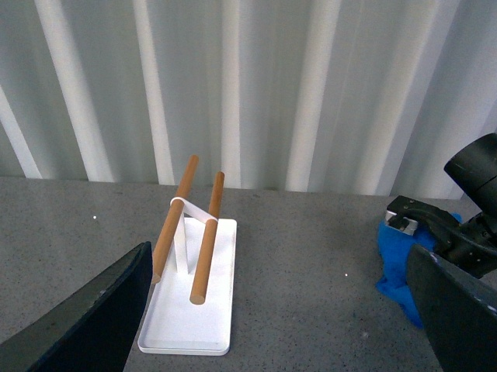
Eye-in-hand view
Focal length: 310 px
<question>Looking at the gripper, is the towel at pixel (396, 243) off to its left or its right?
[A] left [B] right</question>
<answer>B</answer>
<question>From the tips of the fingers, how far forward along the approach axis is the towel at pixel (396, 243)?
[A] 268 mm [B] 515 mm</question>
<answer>A</answer>
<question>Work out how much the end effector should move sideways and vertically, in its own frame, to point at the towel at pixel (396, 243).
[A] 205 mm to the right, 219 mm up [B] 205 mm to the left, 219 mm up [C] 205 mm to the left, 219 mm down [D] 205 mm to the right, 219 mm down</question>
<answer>D</answer>
